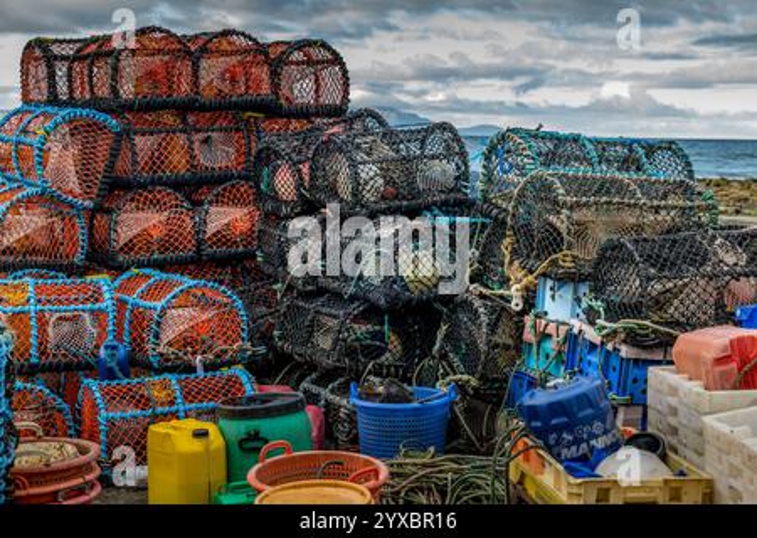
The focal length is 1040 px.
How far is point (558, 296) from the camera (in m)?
6.203
